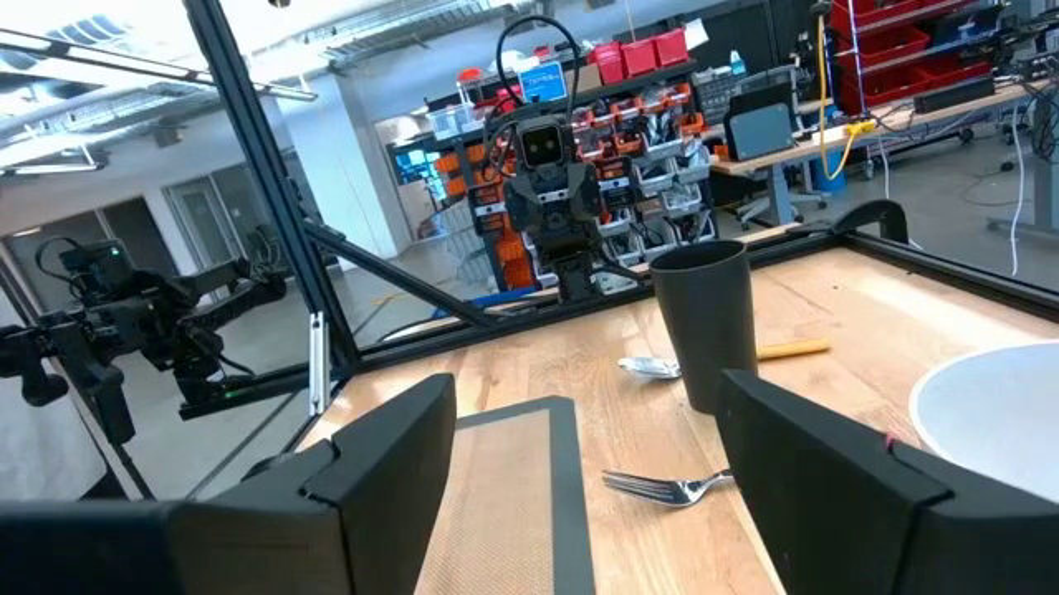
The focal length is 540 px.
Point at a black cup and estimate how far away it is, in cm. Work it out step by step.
Position in the image: (700, 273)
Edges: (670, 337), (752, 316)
Span in the image = √((752 − 670)² + (337 − 316)²) = 85 px
Actual span ≈ 6.4 cm
Depth = focal length × actual span / span in the image = 540 × 6.4 / 85 = 40.7 cm
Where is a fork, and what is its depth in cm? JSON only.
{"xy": [679, 495], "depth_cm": 35.9}
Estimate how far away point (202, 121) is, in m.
4.680
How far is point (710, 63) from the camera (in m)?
4.240
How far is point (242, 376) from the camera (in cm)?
85.6
